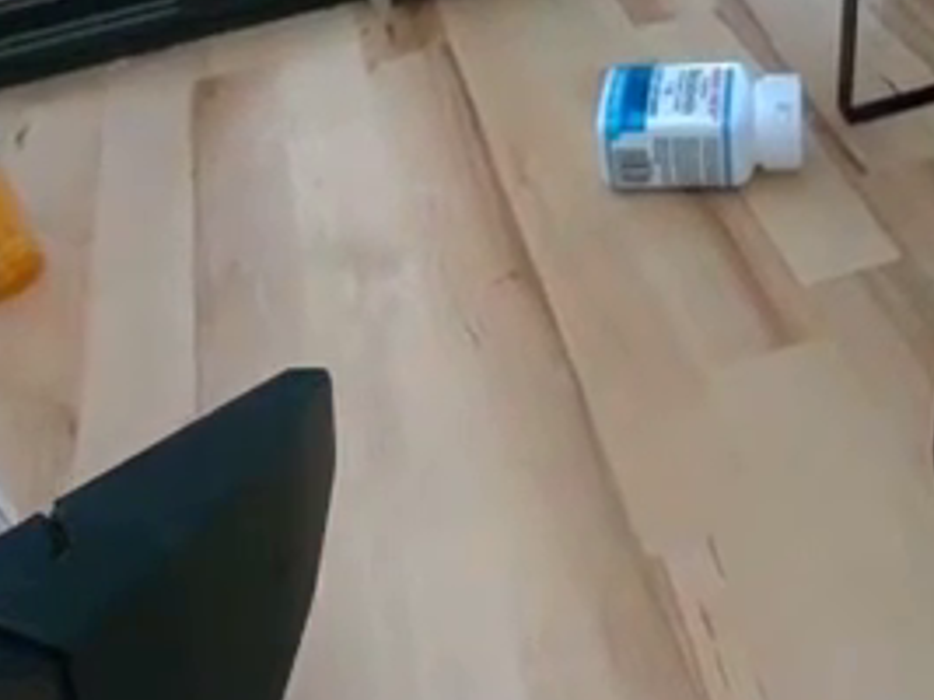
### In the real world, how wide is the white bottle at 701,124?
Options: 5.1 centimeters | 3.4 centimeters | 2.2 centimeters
5.1 centimeters

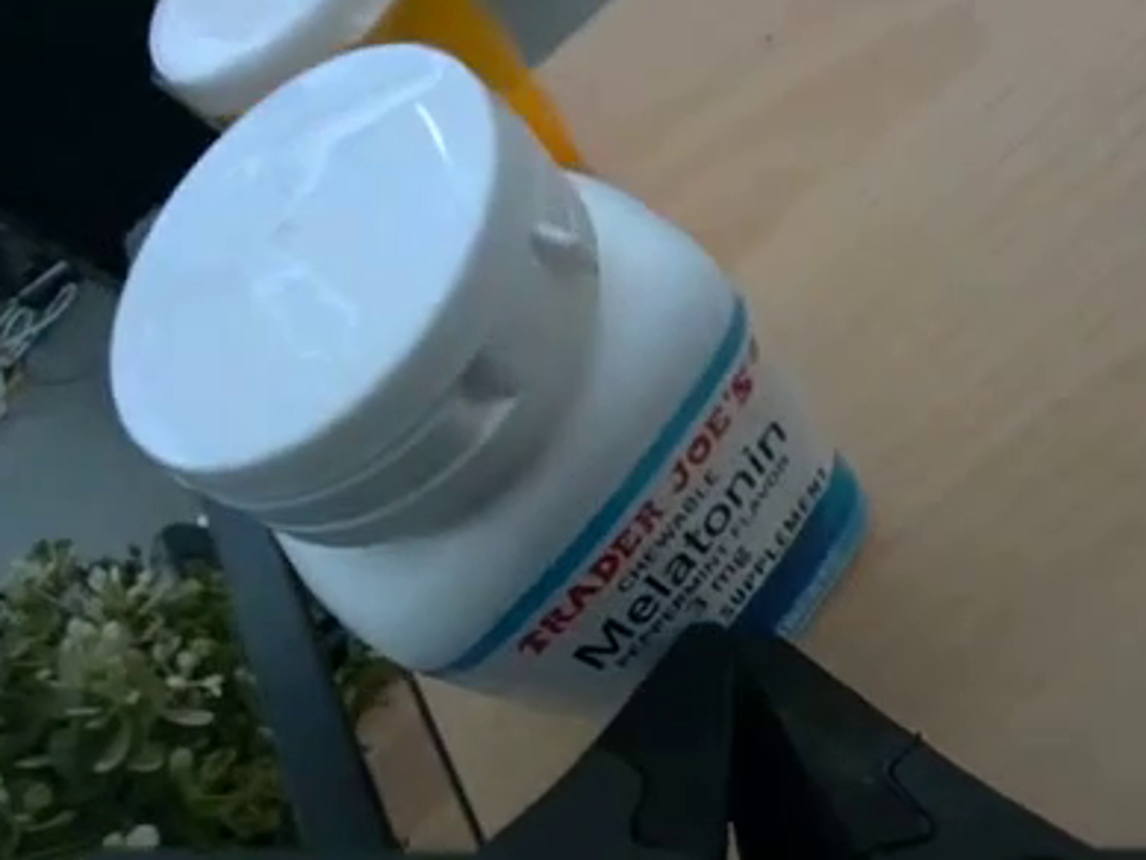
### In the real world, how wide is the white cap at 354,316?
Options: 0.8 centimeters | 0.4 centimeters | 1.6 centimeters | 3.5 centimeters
3.5 centimeters

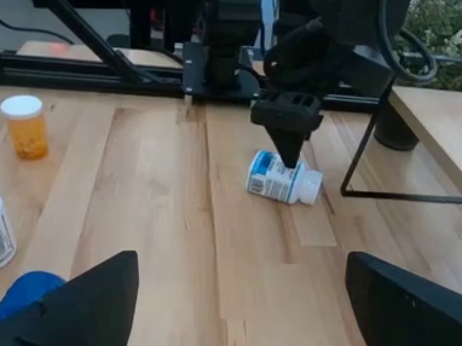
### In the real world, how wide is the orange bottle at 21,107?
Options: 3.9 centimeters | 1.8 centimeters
3.9 centimeters

